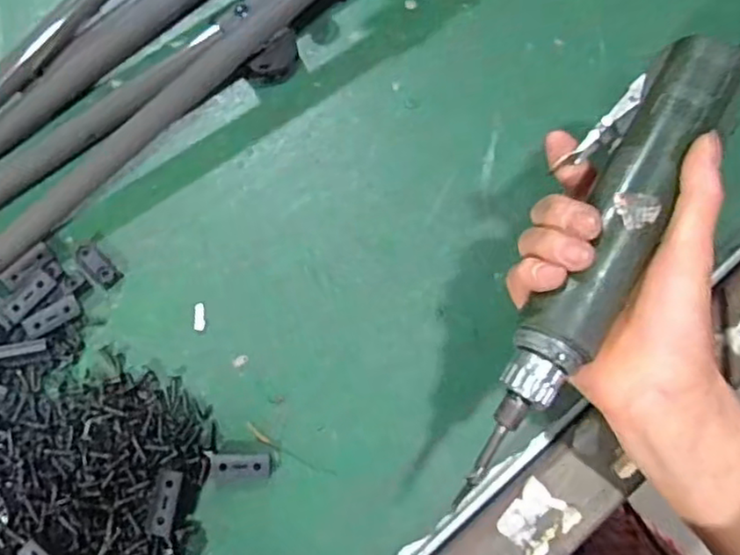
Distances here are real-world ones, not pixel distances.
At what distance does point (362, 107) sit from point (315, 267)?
0.120m

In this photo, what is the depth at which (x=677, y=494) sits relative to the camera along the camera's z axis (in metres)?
0.333

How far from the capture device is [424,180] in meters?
0.445

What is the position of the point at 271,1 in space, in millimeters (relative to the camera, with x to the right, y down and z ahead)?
(-65, -181, 437)

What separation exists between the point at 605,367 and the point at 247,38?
306mm

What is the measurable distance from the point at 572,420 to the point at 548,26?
272 millimetres

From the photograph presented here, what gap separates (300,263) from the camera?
1.395ft

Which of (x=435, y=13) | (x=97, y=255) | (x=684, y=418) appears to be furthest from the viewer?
(x=435, y=13)

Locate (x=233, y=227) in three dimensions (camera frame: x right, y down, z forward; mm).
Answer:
(-89, -33, 435)

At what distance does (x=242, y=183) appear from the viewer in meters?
0.445

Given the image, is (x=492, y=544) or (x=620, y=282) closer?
(x=620, y=282)

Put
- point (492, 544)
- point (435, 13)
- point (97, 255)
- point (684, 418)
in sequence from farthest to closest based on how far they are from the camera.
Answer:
point (435, 13)
point (97, 255)
point (492, 544)
point (684, 418)

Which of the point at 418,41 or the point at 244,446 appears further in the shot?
the point at 418,41

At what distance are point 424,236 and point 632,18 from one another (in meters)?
0.221

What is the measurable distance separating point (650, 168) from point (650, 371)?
0.099 m

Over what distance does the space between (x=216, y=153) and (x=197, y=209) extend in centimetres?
4.2

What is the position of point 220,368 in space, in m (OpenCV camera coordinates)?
(-0.093, 0.056, 0.411)

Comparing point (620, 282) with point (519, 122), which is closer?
point (620, 282)

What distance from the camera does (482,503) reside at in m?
0.378

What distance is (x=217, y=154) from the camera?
1.480 ft

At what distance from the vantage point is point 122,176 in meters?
0.448

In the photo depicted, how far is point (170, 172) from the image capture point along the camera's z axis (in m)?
0.447

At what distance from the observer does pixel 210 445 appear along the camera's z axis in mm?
396
